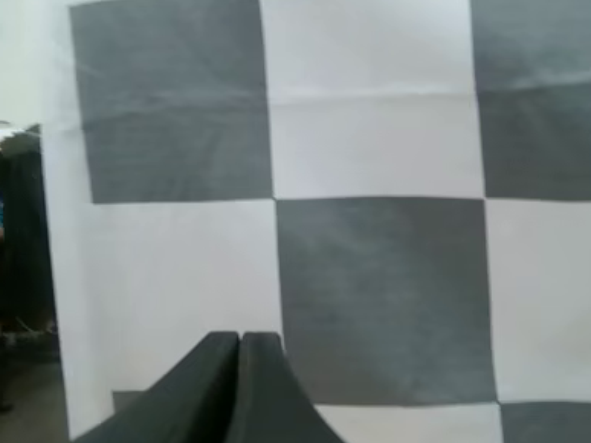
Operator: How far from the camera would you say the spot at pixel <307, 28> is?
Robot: Depth: 15.9 in.
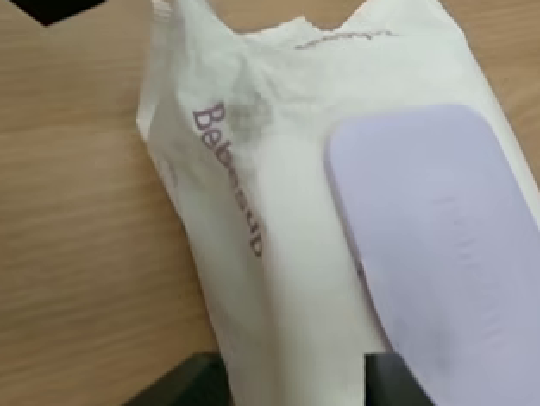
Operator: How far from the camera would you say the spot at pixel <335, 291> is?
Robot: Depth: 7.2 in.
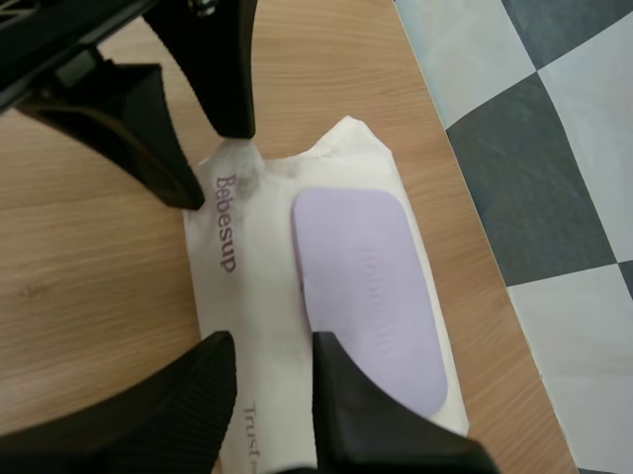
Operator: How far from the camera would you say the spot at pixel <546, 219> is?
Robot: Depth: 11.9 in.
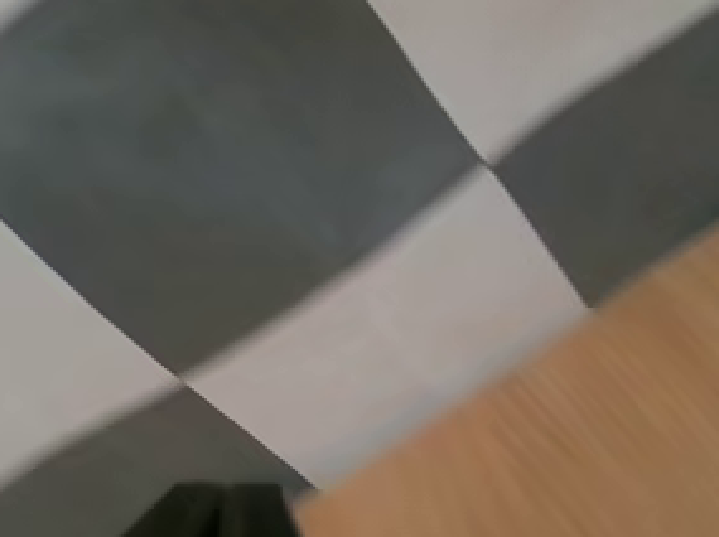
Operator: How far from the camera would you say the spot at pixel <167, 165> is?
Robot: Depth: 14.1 in.
